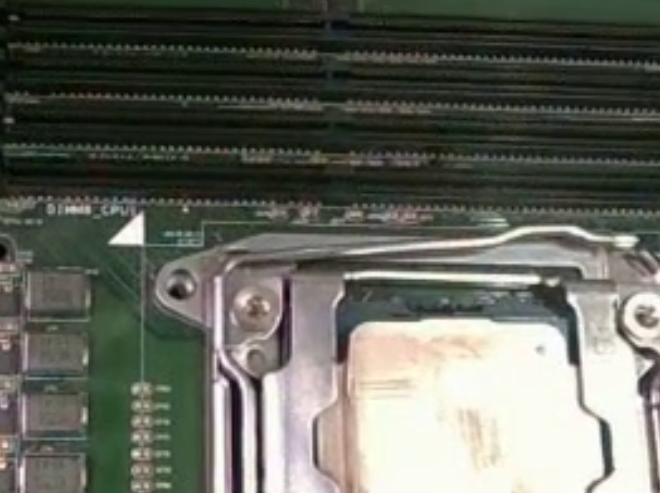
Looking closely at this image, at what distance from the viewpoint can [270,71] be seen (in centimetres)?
18.6

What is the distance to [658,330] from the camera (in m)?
0.188

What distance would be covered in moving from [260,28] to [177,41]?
0.016 meters

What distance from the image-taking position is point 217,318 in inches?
6.78

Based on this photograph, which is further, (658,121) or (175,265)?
(658,121)

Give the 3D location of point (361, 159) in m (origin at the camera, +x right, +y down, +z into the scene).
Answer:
(0.005, -0.016, 0.188)

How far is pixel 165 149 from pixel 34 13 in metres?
0.035

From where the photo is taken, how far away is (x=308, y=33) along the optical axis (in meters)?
0.190

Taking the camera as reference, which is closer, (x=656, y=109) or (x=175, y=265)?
(x=175, y=265)

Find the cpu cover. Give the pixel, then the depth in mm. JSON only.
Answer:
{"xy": [260, 401], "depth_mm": 170}

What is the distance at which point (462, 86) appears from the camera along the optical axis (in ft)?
0.640

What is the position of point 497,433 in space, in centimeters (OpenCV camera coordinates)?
(2.7, 3.1, 17.5)

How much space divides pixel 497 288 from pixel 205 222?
5.3 centimetres

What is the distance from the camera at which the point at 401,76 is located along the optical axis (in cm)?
19.2

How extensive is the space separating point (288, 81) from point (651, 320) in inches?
3.03

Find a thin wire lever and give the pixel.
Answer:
(429, 240)

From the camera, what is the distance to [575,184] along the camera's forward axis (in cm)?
19.6

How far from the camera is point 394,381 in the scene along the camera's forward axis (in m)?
0.173
